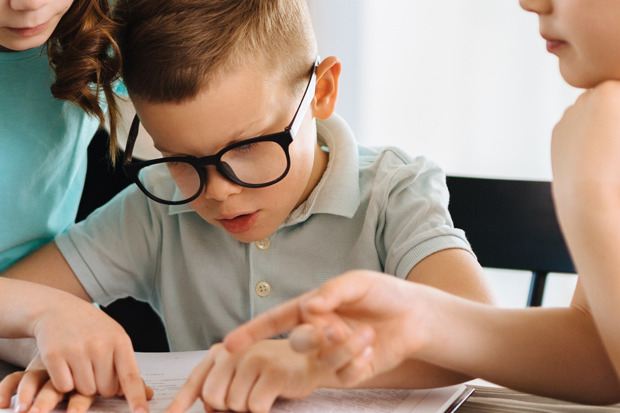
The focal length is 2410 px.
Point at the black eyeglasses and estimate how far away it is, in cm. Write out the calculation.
Position in the image: (228, 161)
Edges: (133, 181), (297, 136)
Size in pixels = √((297 − 133)² + (181 − 136)²) = 170 px
Real size ≈ 12.1 cm
Distance from the camera = focal length × real size ÷ size in pixels = 2410 × 12.1 ÷ 170 = 171.5 cm
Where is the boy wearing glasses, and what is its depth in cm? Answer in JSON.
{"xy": [233, 178], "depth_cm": 169.4}
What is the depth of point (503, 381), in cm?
155.8
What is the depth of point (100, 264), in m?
1.813
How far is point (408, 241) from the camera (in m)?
1.733
